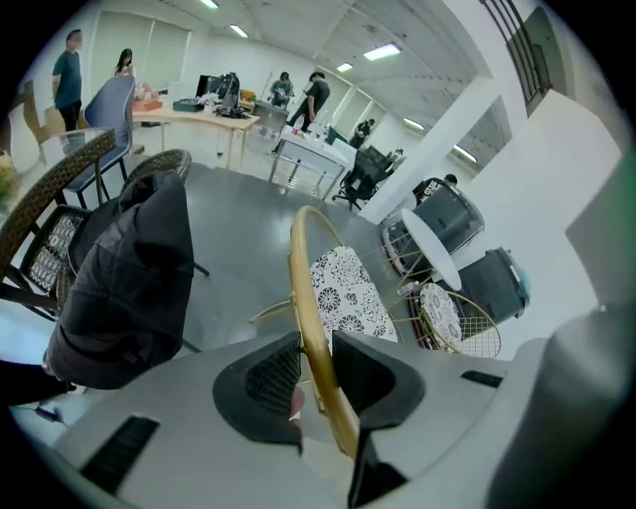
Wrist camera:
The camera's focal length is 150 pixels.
Taking depth into account, what's the distance between the surface at x=277, y=217 and the surface at x=339, y=323?
Options: 0.954 m | 1.658 m | 0.549 m | 2.882 m
-> 0.954 m
Taking depth into account, what's the distance between the surface at x=407, y=193 and the surface at x=382, y=223?
Options: 0.345 m | 0.522 m
-> 0.522 m
Taking depth into account, what's the distance between the surface at x=207, y=203 and the surface at x=287, y=130?
Options: 0.409 m | 0.880 m | 0.600 m
-> 0.880 m
Can you see whether the surface at x=215, y=289 or the surface at x=407, y=193 is farther from the camera?
Options: the surface at x=215, y=289 | the surface at x=407, y=193
-> the surface at x=407, y=193
